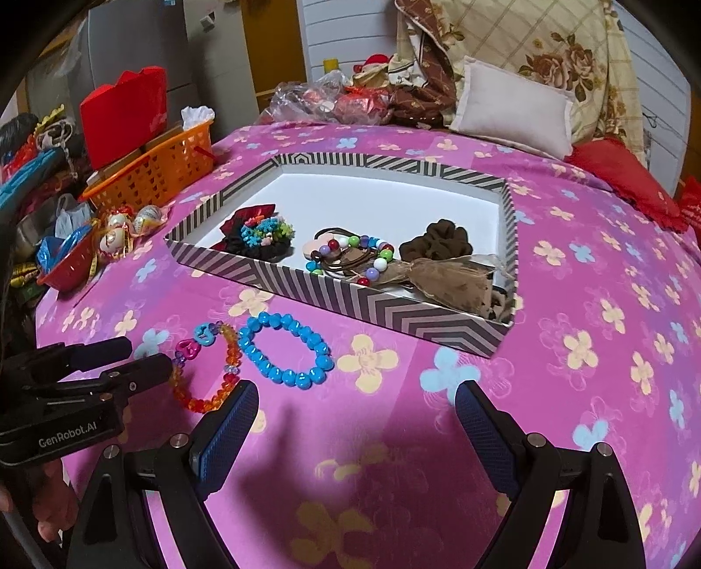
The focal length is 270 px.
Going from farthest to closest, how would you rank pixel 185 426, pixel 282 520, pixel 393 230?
pixel 393 230 > pixel 185 426 > pixel 282 520

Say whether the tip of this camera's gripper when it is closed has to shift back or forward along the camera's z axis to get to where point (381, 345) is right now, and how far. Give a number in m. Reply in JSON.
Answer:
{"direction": "forward", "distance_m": 0.046}

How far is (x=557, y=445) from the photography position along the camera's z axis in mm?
114

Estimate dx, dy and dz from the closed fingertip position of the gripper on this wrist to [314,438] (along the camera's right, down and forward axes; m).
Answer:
(-0.023, 0.035, 0.010)

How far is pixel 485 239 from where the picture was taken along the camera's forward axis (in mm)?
236

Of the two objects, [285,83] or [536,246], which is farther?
[285,83]

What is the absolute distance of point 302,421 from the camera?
5.74 inches

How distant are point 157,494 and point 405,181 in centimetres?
40.1

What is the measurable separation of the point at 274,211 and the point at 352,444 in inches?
10.64

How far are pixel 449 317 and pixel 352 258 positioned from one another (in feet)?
0.315

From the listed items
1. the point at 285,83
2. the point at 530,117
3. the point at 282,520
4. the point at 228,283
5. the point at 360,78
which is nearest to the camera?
the point at 282,520

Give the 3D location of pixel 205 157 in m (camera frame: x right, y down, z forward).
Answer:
(-0.313, -0.328, 0.445)

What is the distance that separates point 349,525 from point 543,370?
15.5cm

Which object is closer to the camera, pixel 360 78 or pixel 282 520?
pixel 282 520

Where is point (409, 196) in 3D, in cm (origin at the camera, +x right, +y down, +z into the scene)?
(6.6, -13.5, 29.3)

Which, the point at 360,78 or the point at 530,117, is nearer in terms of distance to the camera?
the point at 530,117

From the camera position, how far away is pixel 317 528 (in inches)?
4.13

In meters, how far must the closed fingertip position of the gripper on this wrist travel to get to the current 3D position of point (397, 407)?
0.036

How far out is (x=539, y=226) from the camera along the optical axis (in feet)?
0.838

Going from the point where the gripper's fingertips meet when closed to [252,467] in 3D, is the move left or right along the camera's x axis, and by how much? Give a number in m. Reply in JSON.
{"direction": "left", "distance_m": 0.058}

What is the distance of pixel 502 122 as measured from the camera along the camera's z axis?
0.574 metres

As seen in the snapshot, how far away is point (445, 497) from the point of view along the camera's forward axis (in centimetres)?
11.0

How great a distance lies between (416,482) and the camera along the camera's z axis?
11.8 centimetres

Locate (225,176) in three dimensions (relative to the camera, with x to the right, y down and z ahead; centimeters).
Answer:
(-24.9, -26.2, 43.8)

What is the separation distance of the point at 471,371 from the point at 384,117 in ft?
2.810

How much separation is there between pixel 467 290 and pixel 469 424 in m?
0.084

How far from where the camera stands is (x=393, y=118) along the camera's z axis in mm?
716
